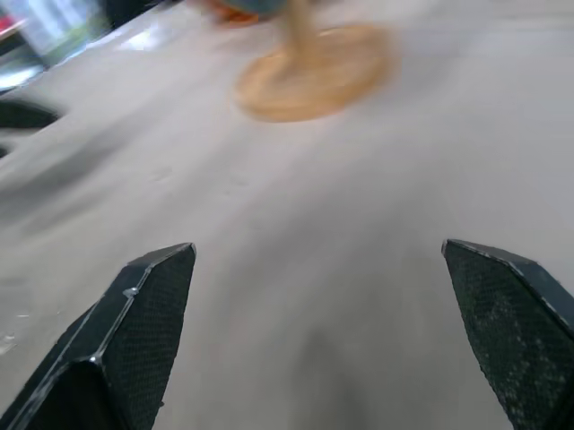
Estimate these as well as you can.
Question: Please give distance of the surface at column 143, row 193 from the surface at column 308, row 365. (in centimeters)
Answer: It comes to 16.6 cm.

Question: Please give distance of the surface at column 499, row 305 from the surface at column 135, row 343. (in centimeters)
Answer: It comes to 7.4 cm.

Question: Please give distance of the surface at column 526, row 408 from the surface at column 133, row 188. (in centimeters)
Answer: It comes to 23.5 cm.

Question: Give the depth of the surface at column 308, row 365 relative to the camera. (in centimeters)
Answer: About 11.4 cm from the camera.

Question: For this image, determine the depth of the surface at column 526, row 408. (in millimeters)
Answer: It's roughly 65 mm from the lens.

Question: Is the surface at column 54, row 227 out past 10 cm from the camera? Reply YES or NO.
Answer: YES

